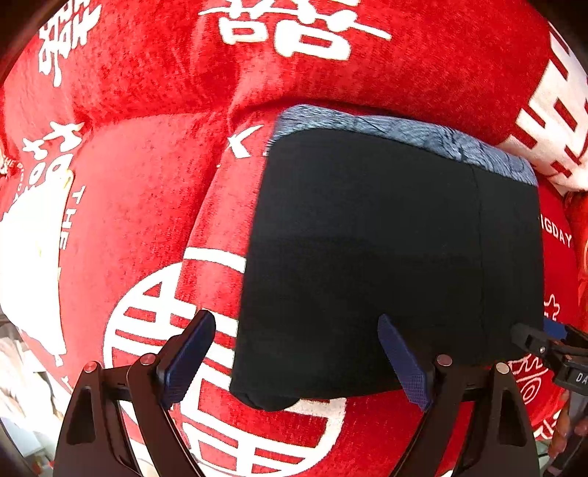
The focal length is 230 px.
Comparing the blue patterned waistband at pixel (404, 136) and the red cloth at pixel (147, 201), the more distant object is the red cloth.
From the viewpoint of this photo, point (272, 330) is 4.4 inches away.
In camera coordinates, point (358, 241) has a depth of 4.7 inches.
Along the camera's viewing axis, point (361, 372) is 4.1 inches out.
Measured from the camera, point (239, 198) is 8.9 inches away.
